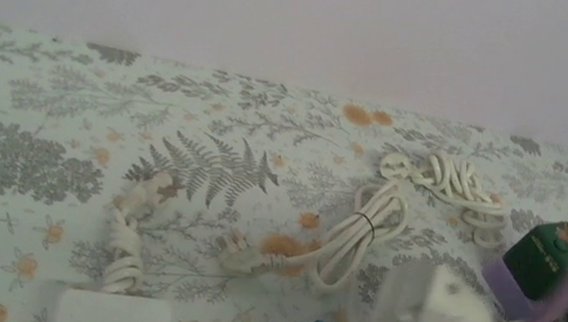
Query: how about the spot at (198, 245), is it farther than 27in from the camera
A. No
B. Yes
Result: A.
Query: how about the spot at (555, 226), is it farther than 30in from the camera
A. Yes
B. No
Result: B.
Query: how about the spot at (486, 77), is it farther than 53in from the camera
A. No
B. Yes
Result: A.
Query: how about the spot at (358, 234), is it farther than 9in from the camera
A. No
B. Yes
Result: B.
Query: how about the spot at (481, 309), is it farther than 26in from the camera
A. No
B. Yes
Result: A.
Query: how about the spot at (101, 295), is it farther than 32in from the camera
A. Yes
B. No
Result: B.
